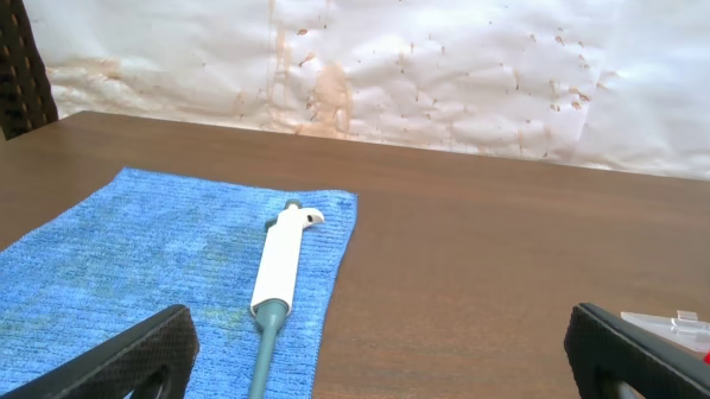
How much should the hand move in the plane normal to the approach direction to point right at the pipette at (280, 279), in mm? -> 87mm left, 137mm down
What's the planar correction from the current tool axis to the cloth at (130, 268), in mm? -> 225mm left, 140mm down
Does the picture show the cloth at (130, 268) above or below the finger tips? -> above
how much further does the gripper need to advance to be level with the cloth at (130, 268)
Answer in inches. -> 7.2in
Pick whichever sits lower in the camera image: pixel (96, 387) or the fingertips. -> pixel (96, 387)
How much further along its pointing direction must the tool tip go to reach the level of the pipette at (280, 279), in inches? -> 6.9in
